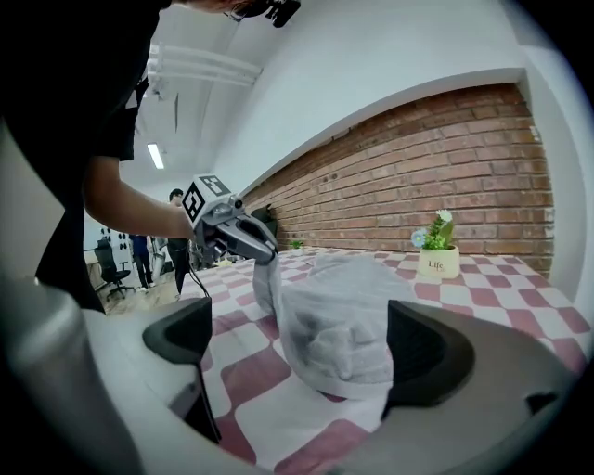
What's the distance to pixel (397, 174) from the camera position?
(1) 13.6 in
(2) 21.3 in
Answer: (2) 21.3 in
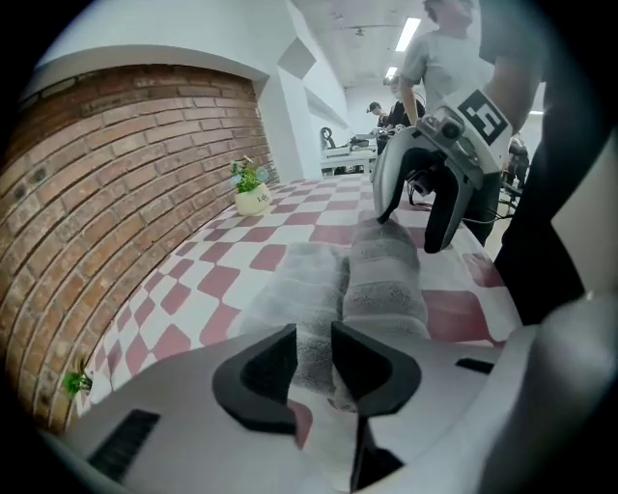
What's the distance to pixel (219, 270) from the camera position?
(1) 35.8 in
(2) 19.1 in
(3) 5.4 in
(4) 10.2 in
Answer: (4) 10.2 in
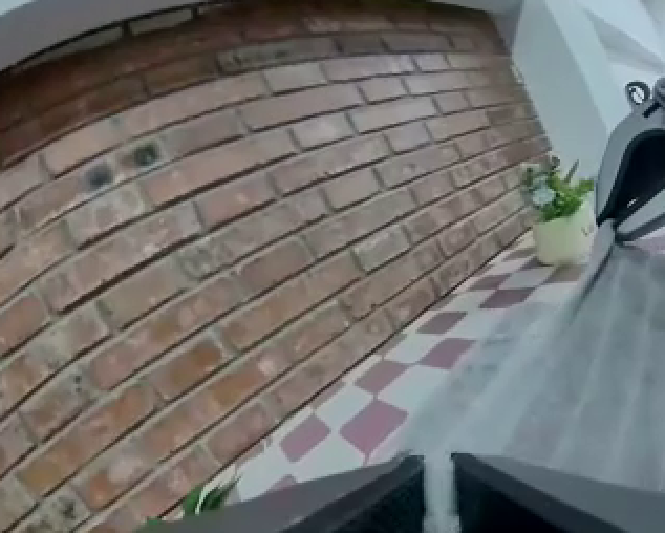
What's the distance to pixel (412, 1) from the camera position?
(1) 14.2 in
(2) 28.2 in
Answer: (2) 28.2 in
